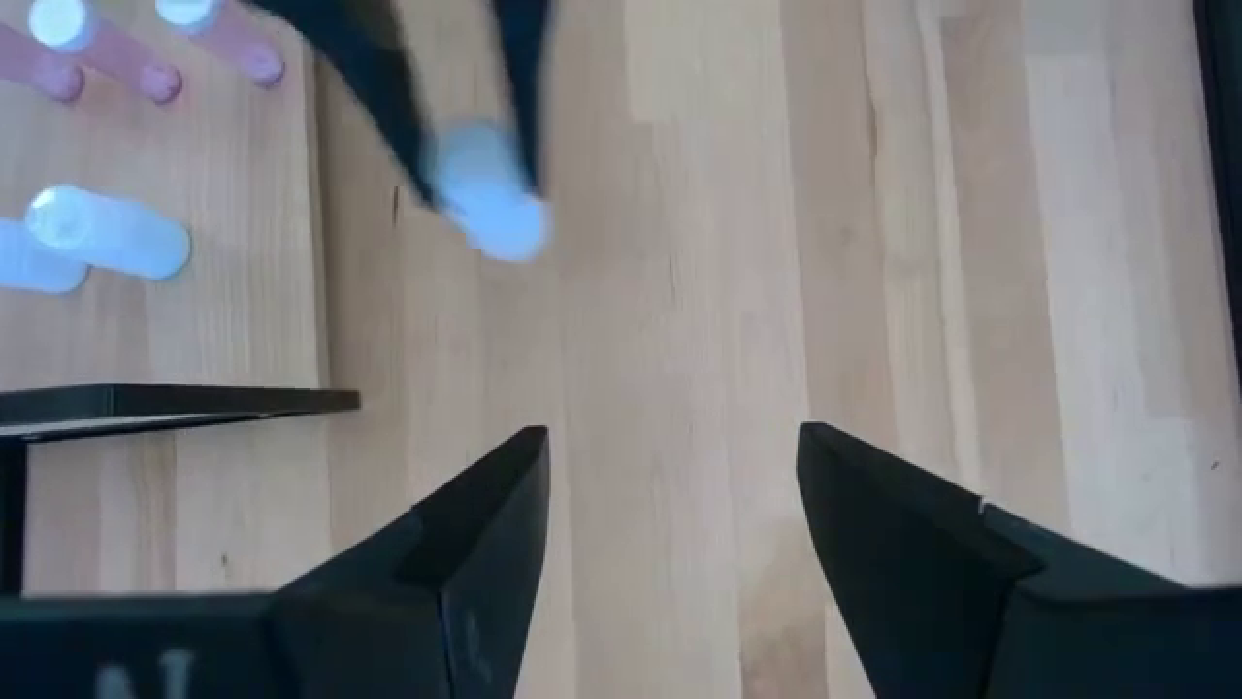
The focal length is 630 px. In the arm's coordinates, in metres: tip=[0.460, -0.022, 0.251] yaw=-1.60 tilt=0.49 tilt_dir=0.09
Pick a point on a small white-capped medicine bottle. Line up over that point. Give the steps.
Small white-capped medicine bottle: pixel (35, 270)
Spot straight below the gripper: (666, 433)
Offset right in the image ≈ -0.318 m
Offset up in the image ≈ 0.082 m
Image right, in the arm's axes = (cos(yaw), sin(yaw)) = (cos(-1.60), sin(-1.60)) = (-0.029, -1.000)
Image up, in the arm's axes = (-sin(yaw), cos(yaw)) = (1.000, -0.029)
Move = offset right · image right + offset up · image up = -0.318 · (-0.029, -1.000) + 0.082 · (1.000, -0.029) = (0.091, 0.316) m
Goal = tip + move = (0.460, -0.022) + (0.091, 0.316) = (0.551, 0.294) m
Distance to move = √(0.091² + 0.316²) = 0.329 m
Lined up before moving (within 0.02 m)? 0.329 ≥ 0.02, so no
